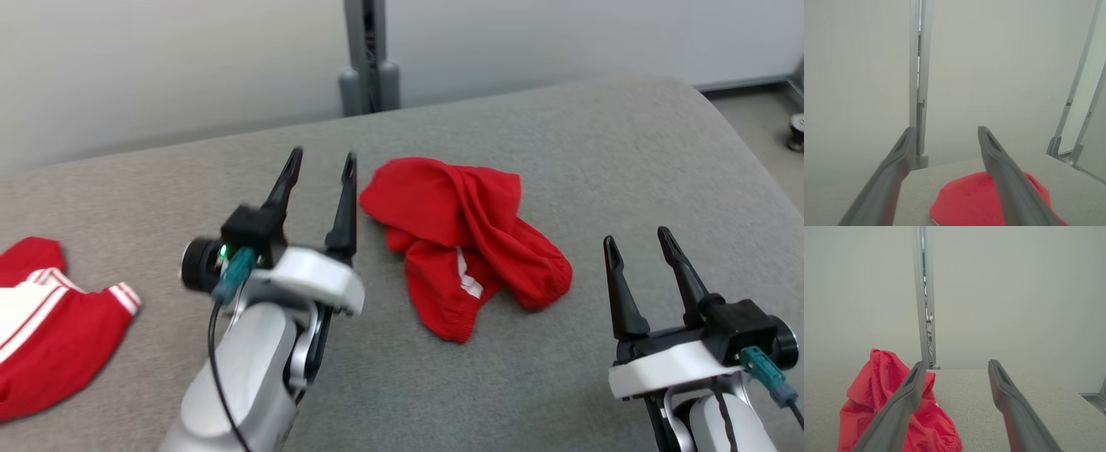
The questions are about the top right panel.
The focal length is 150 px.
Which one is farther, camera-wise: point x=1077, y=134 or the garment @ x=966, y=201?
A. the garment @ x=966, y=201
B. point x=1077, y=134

B

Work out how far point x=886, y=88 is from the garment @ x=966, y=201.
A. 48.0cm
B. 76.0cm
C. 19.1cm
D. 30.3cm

A

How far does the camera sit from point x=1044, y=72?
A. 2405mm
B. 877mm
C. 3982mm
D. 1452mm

B

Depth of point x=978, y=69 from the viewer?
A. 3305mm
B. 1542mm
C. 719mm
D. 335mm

C

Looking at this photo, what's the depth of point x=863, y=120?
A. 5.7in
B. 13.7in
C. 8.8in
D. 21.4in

D

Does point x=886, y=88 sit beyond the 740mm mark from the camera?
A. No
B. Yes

A

